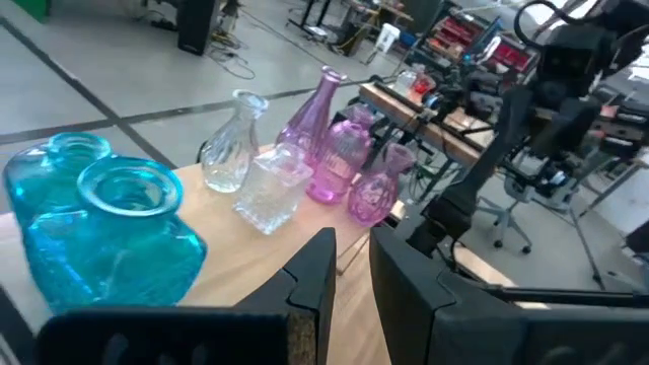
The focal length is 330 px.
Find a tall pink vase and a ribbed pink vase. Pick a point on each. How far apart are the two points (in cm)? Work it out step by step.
Tall pink vase: at (346, 147), depth ≈ 40.6 cm
Ribbed pink vase: at (375, 192), depth ≈ 41.9 cm
Difference across the image ≈ 6.7 cm
Depth difference = 41.9 - 40.6 = 1.3 cm
Distance = √(difference across the image² + depth difference²) = √(6.7² + 1.3²) = 6.8 cm
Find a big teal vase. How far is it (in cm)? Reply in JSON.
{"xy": [116, 252], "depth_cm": 15.6}
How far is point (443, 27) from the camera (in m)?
3.909
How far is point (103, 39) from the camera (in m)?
2.633
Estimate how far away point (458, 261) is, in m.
0.745
